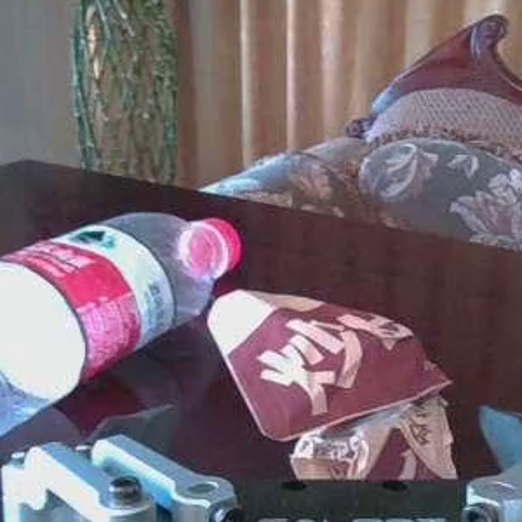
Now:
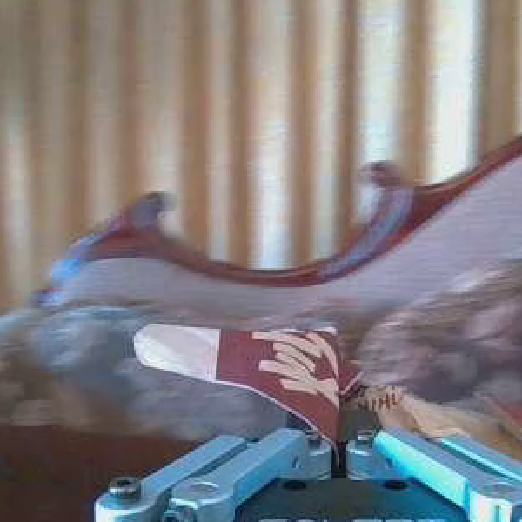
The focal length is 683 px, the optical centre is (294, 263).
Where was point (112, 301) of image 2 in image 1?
[440, 134]
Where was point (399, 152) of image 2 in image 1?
out of view
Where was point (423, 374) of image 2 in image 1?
out of view
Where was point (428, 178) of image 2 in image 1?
out of view
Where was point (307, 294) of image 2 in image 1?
out of view
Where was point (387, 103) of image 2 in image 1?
out of view
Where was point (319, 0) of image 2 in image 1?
out of view
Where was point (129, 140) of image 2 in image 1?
out of view
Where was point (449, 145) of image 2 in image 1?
out of view
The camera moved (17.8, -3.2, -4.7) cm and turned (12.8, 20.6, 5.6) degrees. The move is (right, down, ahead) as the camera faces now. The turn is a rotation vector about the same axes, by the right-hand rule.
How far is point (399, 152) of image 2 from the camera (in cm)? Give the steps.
Match in image 1: out of view, so can't triangulate
Depth ≈ 206.1 cm
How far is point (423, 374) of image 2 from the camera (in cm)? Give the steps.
Match in image 1: out of view, so can't triangulate
Depth ≈ 130.0 cm
